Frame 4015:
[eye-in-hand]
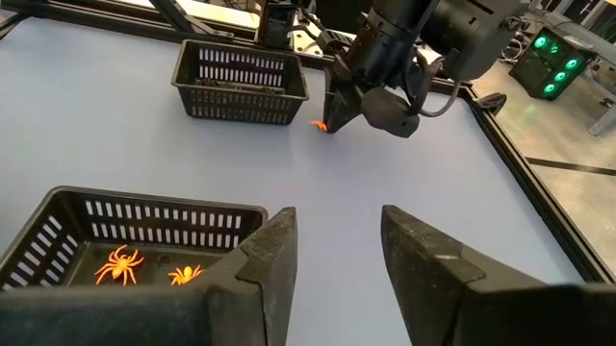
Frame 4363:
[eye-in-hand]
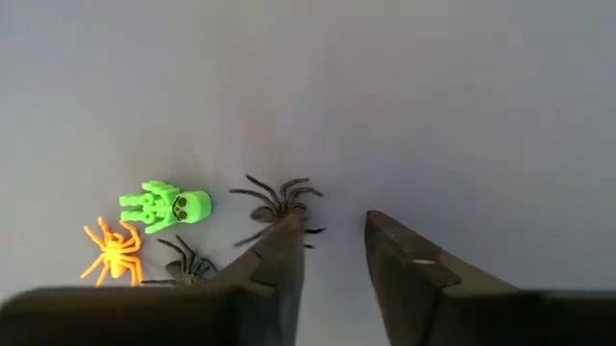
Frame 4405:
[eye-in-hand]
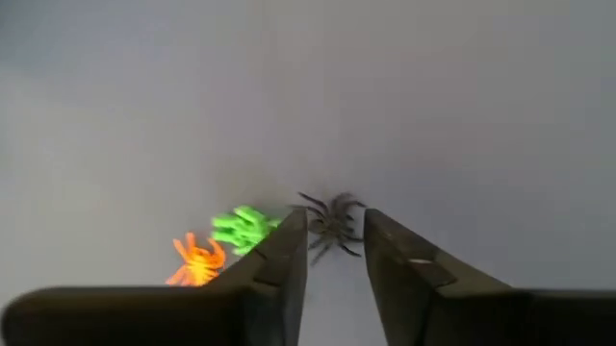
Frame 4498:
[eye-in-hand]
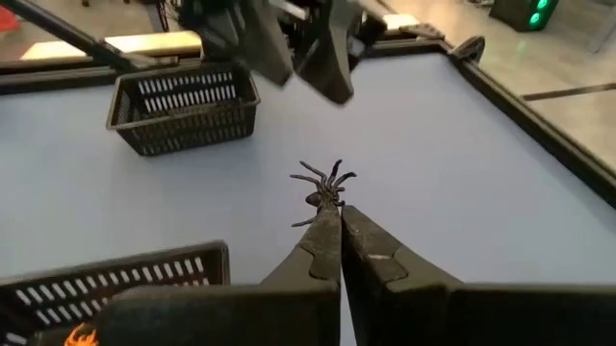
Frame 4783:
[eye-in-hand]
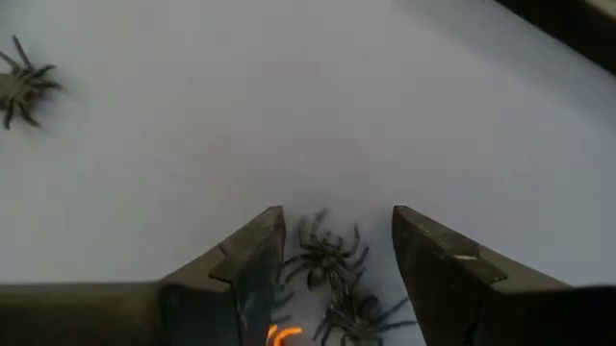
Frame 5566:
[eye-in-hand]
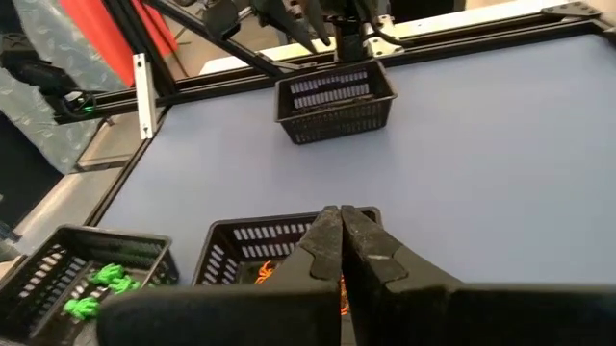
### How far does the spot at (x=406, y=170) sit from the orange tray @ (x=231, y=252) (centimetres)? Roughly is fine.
21 cm

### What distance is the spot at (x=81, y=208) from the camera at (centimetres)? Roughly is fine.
172 cm

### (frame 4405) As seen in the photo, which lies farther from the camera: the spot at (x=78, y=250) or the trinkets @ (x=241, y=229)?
The spot at (x=78, y=250)

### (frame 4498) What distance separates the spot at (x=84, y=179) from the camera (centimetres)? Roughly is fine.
33 cm

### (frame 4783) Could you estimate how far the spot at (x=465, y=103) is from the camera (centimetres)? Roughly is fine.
12 cm

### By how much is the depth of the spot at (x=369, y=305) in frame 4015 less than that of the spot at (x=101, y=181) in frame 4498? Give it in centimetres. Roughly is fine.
6 cm

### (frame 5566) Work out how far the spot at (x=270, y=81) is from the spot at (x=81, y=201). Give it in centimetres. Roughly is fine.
173 cm

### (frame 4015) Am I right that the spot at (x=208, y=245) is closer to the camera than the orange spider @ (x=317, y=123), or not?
Yes

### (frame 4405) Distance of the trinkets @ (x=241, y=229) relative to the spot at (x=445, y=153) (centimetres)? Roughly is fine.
9 cm

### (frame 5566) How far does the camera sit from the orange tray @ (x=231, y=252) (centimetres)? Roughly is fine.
30 cm

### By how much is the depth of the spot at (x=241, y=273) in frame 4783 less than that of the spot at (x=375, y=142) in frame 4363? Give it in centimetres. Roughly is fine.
4 cm

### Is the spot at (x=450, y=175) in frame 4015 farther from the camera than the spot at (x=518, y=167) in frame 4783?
Yes

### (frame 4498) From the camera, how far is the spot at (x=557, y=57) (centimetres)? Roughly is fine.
249 cm

